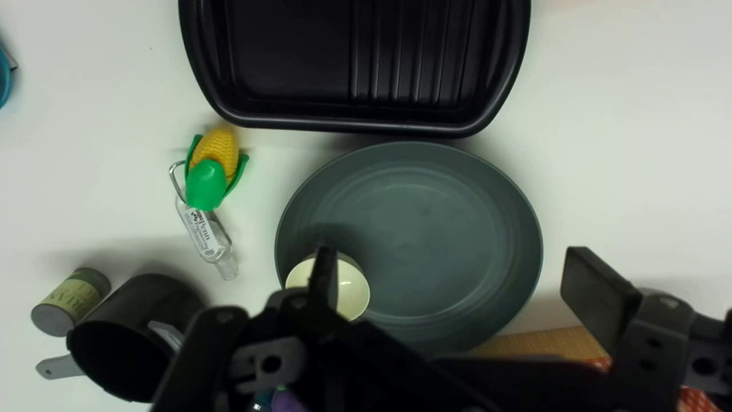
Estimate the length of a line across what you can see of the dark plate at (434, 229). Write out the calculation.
Physical size ≈ 24.2 cm
Opposite edges: (302, 183), (532, 294)
Size in pixels = √((532 − 302)² + (294 − 183)²) = 255 px
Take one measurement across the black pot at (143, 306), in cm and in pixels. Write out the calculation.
Physical size ≈ 12.8 cm
Opposite edges: (98, 385), (163, 275)
Size in pixels = √((163 − 98)² + (385 − 275)²) = 128 px
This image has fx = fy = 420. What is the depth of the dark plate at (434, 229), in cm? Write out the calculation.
Distance = focal length × physical size / size in pixels = 420 × 24.2 / 255 = 39.9 cm
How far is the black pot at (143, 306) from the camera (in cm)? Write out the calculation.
Distance = focal length × physical size / size in pixels = 420 × 12.8 / 128 = 42.0 cm
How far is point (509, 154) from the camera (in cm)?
37.9
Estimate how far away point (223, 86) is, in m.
0.35
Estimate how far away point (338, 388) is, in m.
0.10
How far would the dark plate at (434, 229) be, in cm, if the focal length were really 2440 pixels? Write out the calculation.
Distance = focal length × physical size / size in pixels = 2440 × 24.2 / 255 = 231.6 cm
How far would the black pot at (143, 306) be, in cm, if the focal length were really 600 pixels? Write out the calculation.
Distance = focal length × physical size / size in pixels = 600 × 12.8 / 128 = 60.0 cm
